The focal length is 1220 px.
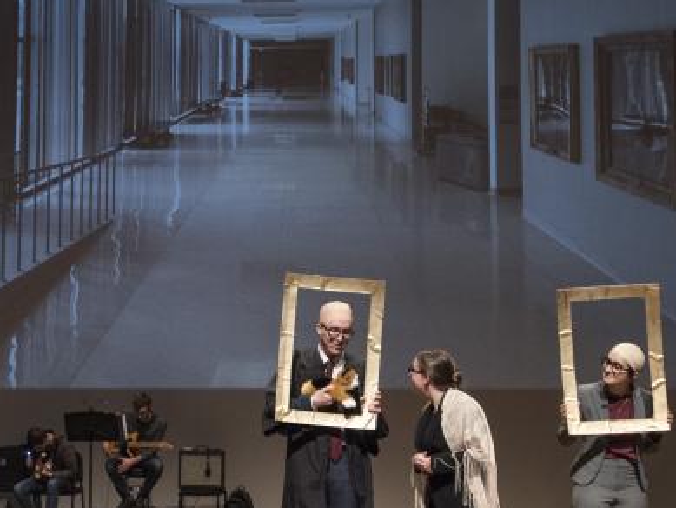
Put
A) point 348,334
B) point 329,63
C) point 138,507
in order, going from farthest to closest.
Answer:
point 329,63
point 138,507
point 348,334

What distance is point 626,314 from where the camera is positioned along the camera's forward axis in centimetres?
853

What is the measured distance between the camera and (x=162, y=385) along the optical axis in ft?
27.7

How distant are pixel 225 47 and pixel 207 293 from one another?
2777 mm

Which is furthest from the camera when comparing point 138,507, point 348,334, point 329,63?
point 329,63

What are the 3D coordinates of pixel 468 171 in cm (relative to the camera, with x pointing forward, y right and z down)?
(922, 95, -60)

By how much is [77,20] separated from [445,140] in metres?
3.02

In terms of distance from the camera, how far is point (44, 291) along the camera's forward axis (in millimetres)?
8835

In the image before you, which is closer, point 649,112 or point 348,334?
point 348,334

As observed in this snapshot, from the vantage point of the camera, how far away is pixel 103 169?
948cm

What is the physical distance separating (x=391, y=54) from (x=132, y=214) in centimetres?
242

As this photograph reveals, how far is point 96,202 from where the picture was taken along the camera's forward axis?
366 inches

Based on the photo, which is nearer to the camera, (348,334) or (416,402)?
(348,334)

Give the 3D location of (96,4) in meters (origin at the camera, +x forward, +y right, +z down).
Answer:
(9.76, -1.93, -1.99)

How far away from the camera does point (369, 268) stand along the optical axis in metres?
8.76

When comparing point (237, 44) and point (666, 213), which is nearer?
point (666, 213)

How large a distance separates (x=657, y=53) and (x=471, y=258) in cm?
184

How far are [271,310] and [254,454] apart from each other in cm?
103

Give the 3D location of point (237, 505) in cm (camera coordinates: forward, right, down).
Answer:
(822, -68, 171)

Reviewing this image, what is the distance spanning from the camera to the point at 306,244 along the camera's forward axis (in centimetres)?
893

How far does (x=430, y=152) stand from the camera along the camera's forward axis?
9326 mm

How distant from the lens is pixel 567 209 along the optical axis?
8881mm

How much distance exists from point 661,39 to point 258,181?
10.0ft
